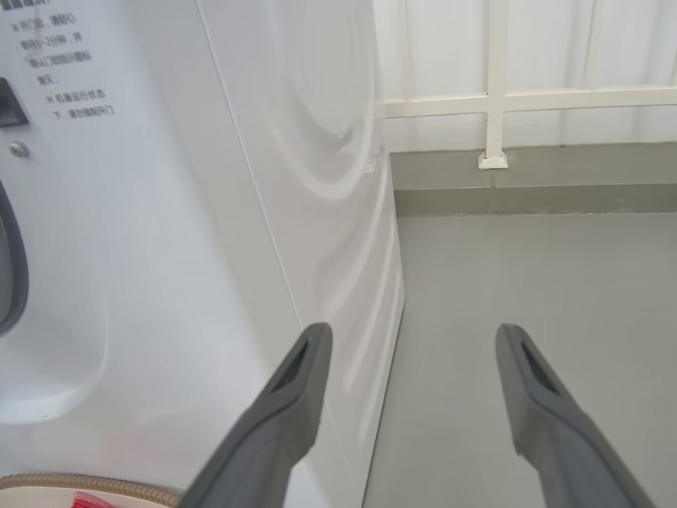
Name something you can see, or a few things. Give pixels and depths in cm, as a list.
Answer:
- white panelled wall [619,95]: 94.4 cm

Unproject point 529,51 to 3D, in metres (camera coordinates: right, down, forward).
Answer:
(0.474, -0.505, 1.043)

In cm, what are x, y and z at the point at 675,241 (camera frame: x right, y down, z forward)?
(70.7, -3.3, 79.7)

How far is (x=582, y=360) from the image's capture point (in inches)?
22.97

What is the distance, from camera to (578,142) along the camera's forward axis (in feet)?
3.697

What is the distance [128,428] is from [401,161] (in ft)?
3.313

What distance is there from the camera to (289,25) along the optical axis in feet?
0.976

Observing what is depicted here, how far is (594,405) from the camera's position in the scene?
513mm

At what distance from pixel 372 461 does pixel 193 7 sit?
49.4 centimetres

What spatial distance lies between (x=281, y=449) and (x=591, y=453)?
5.2 cm

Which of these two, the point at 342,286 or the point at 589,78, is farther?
the point at 589,78

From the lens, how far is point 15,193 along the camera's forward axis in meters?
0.254

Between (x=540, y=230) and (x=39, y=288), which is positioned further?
(x=540, y=230)

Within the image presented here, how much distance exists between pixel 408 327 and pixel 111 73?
1.998 feet

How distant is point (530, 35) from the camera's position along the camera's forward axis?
1027mm

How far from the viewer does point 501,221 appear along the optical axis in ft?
3.244

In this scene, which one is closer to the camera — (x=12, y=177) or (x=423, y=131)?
(x=12, y=177)

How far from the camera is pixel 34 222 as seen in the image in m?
0.264
